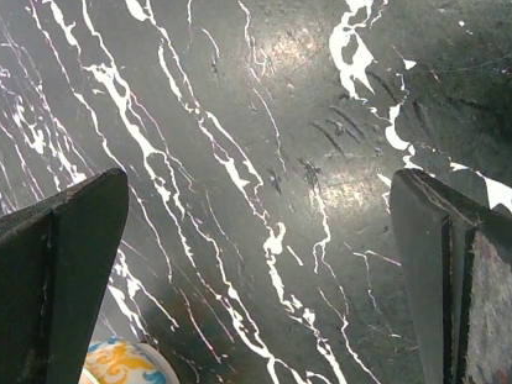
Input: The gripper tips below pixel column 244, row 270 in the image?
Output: No
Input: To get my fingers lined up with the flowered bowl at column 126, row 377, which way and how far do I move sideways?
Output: Left by 9.5 cm
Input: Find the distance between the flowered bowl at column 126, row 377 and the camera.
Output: Around 31.1 cm
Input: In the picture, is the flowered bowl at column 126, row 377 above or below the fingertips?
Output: Below
